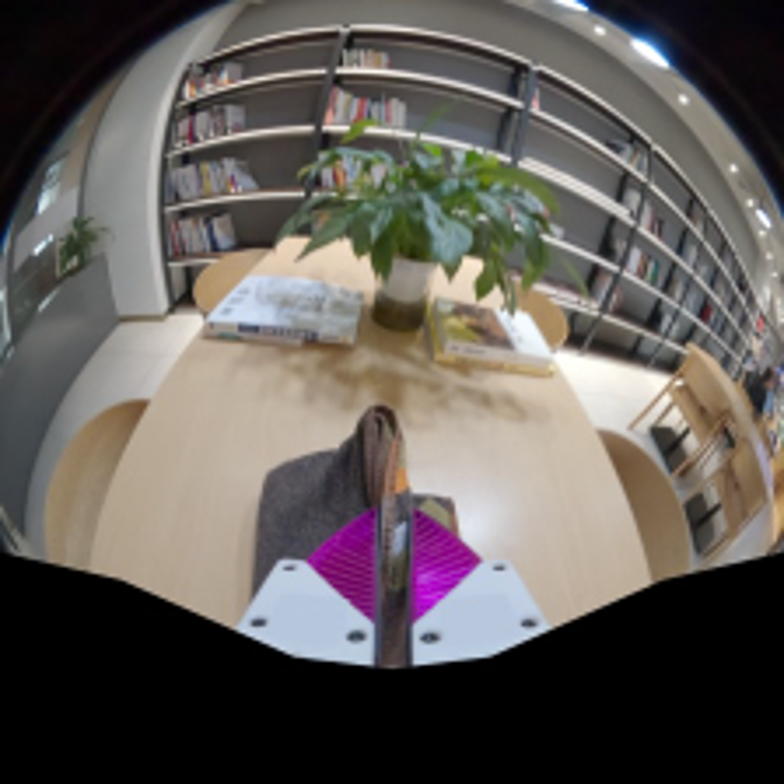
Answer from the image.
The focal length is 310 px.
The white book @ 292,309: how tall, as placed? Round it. It stands 4 cm high.
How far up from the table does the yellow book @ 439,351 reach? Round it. I'd say 2 cm.
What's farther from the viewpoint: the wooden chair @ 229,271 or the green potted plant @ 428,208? The wooden chair, by depth.
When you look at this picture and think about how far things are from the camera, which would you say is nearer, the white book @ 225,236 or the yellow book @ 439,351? the yellow book
